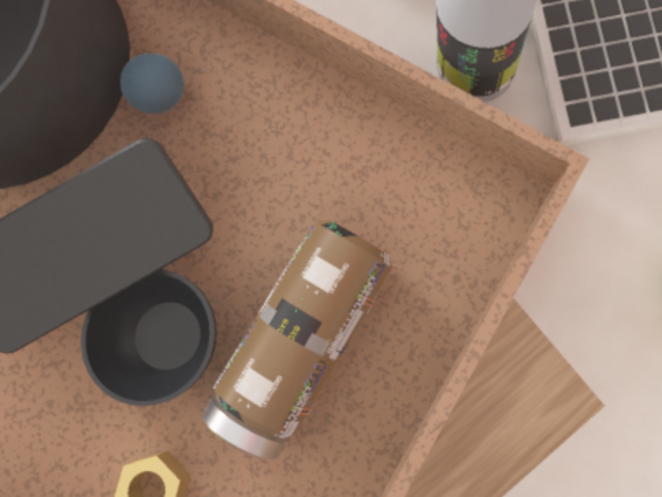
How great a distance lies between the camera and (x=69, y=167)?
0.540 m

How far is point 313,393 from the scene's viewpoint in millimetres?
452

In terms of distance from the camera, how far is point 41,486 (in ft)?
1.688

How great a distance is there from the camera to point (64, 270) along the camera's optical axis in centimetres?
46.8

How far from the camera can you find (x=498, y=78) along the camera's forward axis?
457 millimetres

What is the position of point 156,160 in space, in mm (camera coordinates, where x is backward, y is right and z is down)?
(-451, -107, -55)

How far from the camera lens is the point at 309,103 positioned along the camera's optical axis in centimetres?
51.8

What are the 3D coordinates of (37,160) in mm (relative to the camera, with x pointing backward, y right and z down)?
(-512, -201, -62)

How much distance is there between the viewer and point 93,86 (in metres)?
0.501

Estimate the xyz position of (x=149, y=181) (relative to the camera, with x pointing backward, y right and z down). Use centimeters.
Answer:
(-45.4, -11.2, -4.3)

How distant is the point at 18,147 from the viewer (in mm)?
482

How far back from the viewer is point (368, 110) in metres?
0.511
